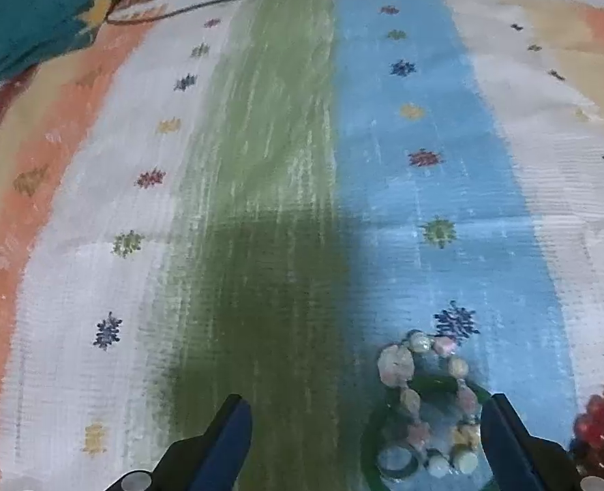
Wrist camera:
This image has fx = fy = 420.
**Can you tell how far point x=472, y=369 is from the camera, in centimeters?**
18.3

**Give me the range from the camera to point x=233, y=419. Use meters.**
0.105

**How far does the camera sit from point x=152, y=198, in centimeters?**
27.0

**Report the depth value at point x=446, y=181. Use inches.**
9.8

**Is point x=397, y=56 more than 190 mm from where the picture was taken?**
Yes.

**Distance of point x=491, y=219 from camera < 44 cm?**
Yes.

